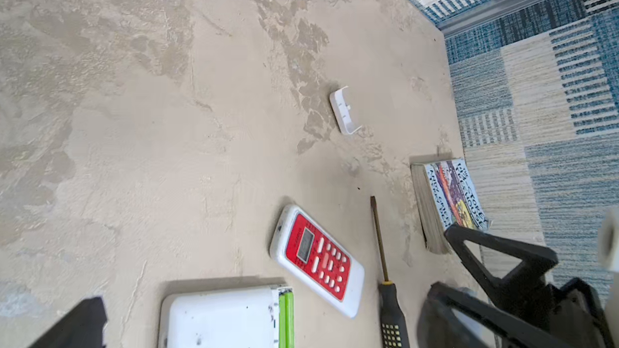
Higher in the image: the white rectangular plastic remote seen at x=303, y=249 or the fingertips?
In the image, the white rectangular plastic remote seen at x=303, y=249 appears higher than the fingertips.
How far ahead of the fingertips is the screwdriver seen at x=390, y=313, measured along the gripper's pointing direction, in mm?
Counting only the direction the gripper points, the screwdriver seen at x=390, y=313 is ahead of the jaw tips by 199 millimetres.
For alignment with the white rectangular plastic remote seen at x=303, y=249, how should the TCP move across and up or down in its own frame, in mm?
The sideways and vertical offset from the gripper's axis to the white rectangular plastic remote seen at x=303, y=249 is 44 millimetres right and 154 millimetres down.
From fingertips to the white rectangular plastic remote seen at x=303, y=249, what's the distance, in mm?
The white rectangular plastic remote seen at x=303, y=249 sits 237 millimetres from the gripper's fingertips.
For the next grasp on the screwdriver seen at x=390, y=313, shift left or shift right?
From the hand's current position, the screwdriver seen at x=390, y=313 is to the right.
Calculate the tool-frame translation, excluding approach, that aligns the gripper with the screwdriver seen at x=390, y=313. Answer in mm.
To center the screwdriver seen at x=390, y=313 on the tool axis, the gripper moves 158 millimetres right and 278 millimetres down.
